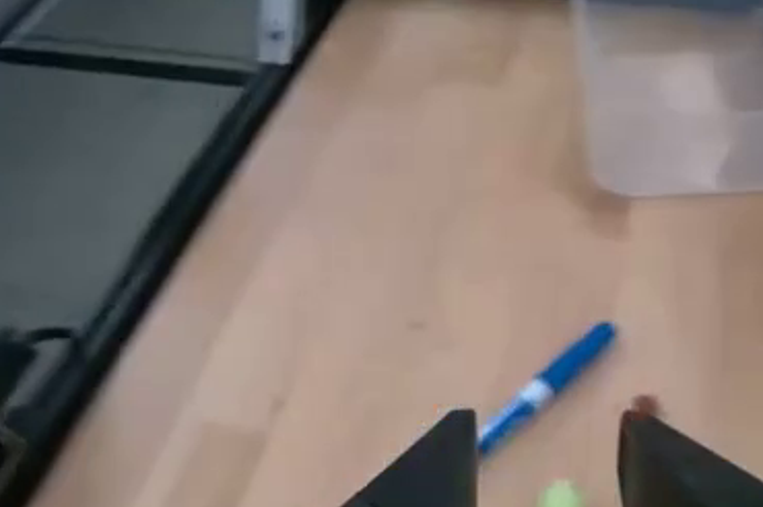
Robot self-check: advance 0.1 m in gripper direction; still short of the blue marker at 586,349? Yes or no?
Yes
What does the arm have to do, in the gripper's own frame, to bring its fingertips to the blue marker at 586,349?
The gripper should go 0.038 m to the right, 0.052 m down and 0.191 m forward.
